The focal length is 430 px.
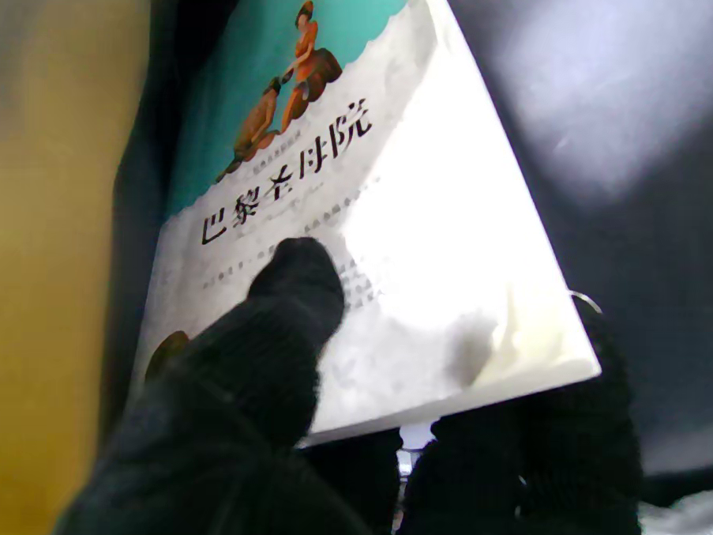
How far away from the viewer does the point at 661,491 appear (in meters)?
0.12

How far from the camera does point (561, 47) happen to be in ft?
0.46

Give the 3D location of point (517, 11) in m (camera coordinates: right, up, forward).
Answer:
(0.057, 0.090, 0.152)

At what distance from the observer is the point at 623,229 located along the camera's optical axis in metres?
0.13

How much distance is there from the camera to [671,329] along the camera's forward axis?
0.400ft

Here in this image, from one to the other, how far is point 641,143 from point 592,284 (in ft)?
0.14

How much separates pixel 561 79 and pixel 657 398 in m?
0.10

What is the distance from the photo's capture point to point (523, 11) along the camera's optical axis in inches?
5.93

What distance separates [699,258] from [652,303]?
0.02 metres

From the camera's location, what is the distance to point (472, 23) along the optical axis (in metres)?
0.15

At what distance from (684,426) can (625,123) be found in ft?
0.29

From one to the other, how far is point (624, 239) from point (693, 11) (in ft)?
0.21

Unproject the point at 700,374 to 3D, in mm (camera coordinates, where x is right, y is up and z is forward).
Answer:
(95, -29, 117)

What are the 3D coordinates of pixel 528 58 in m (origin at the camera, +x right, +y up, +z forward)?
(0.059, 0.072, 0.149)

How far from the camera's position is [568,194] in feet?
0.46

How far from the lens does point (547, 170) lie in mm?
146

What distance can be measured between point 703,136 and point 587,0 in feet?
0.18

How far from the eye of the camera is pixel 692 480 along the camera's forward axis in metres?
0.12
